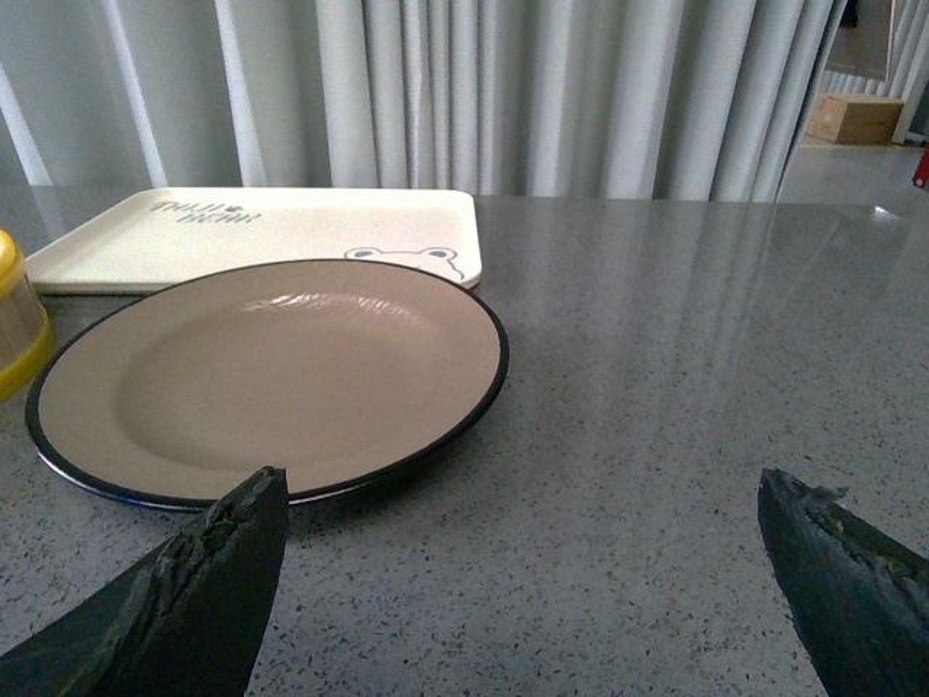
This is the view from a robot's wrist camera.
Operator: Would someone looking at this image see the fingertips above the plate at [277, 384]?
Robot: No.
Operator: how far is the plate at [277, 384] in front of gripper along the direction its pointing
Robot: Around 0.195 m forward.
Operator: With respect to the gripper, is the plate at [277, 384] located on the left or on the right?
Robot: I'd say left.
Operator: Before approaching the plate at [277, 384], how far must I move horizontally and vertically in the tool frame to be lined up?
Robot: Go 0.113 m left and 0.105 m down.
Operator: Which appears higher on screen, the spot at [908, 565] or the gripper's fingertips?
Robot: In the image, the gripper's fingertips appear higher than the spot at [908, 565].
